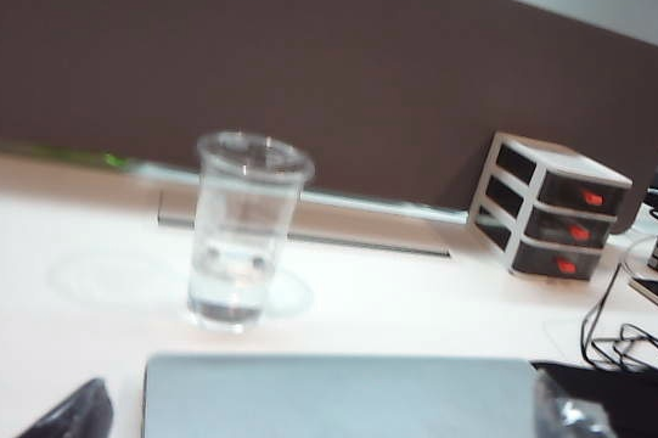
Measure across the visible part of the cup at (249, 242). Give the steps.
Physical size: about 16.2 cm
Opposite edges: (244, 327), (256, 135)
Size in pixels = sqrt((256 - 244)^2 + (327 - 135)^2) = 192 px
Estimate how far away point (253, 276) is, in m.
0.45
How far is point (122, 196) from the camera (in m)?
0.64
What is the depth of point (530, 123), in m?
0.83
